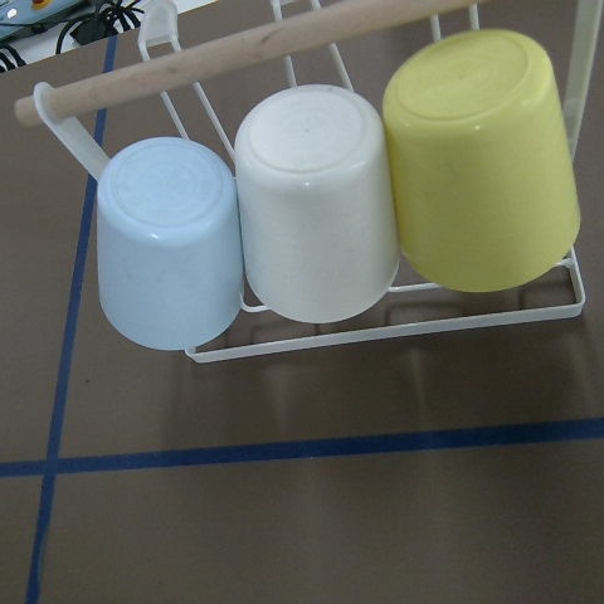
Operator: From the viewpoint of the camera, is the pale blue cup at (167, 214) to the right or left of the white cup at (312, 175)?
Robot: left
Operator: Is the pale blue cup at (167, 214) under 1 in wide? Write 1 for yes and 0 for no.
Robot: 0
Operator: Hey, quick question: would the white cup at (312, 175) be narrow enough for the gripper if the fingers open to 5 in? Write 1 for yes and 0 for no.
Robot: 1
